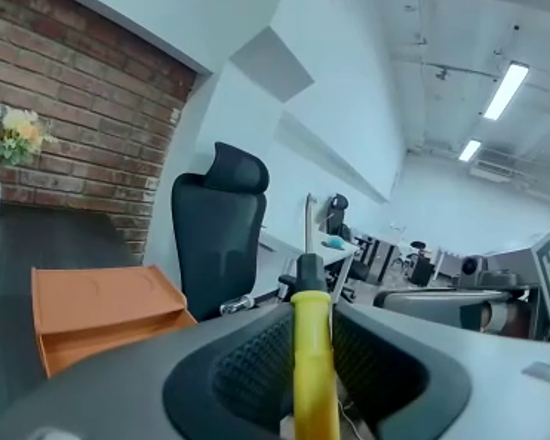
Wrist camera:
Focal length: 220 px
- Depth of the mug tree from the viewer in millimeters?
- not visible
- Give a pixel on a yellow handle, and its distance along the optical axis in millimeters.
- (315,388), 87 mm
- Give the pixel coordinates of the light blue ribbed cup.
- no light blue ribbed cup in view
- depth from camera for point (214,129)
(in millimeters)
- 833 mm
